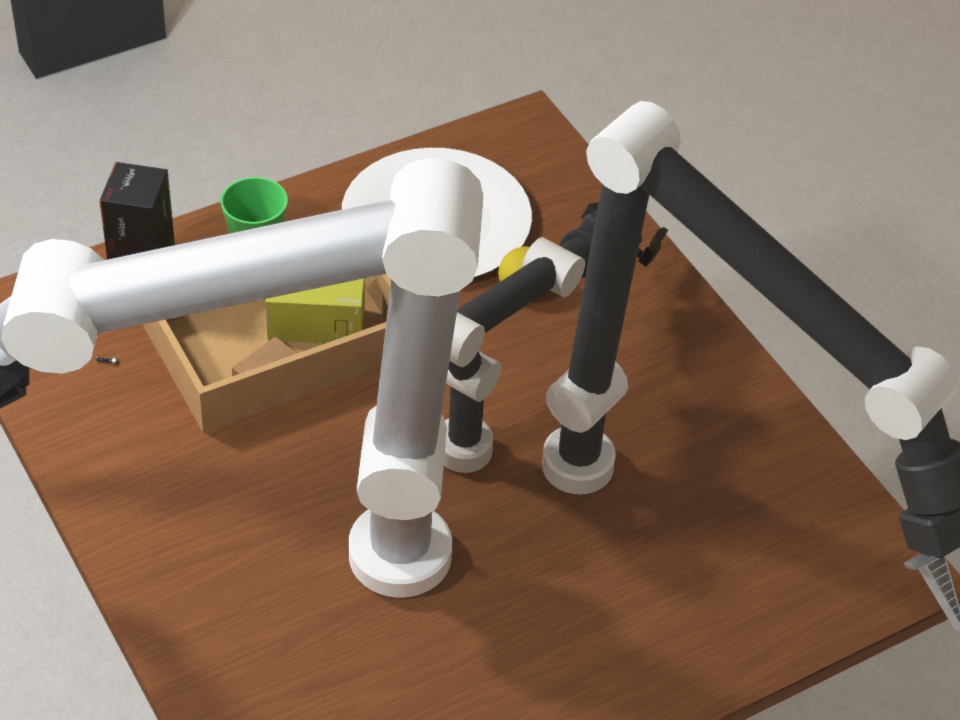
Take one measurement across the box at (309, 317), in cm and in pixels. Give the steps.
Real size ≈ 13.3 cm
Opposite edges: (267, 326), (364, 306)
Size in pixels = √((364 - 267)² + (326 - 306)²) = 99 px
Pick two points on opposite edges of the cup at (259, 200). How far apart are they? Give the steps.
Real size ≈ 8.9 cm
Opposite edges: (222, 209), (286, 195)
Size in pixels = √((286 - 222)² + (209 - 195)²) = 66 px
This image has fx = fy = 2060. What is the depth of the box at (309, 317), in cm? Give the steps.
Distance from the camera = focal length · real size / size in pixels = 2060 · 13.3 / 99 = 276.7 cm
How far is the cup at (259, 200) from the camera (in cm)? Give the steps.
Distance from the camera = focal length · real size / size in pixels = 2060 · 8.9 / 66 = 277.8 cm
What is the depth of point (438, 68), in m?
4.475
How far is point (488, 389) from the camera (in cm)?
247.9
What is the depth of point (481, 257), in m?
2.807
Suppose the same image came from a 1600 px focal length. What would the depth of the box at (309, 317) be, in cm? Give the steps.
Distance from the camera = focal length · real size / size in pixels = 1600 · 13.3 / 99 = 214.9 cm
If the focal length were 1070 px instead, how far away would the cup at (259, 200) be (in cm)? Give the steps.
Distance from the camera = focal length · real size / size in pixels = 1070 · 8.9 / 66 = 144.3 cm
